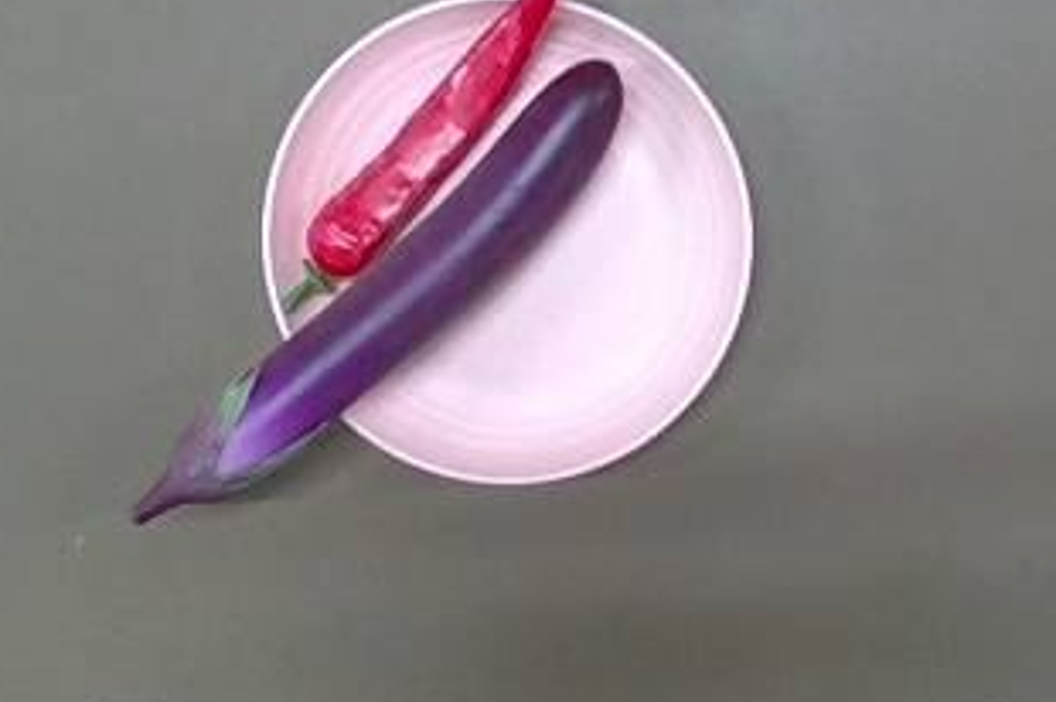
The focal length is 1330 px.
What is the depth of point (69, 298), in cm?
56.4
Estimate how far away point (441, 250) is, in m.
0.501
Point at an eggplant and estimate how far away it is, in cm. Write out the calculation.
Position in the image: (505, 206)
Edge pixels: (179, 507), (623, 89)
Size in pixels = sqrt((623 - 179)^2 + (507 - 89)^2) = 610 px
Actual size ≈ 24.2 cm
Depth = focal length * actual size / size in pixels = 1330 * 24.2 / 610 = 52.8 cm
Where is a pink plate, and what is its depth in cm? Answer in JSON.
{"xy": [604, 335], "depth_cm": 54.6}
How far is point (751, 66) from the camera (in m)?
0.546
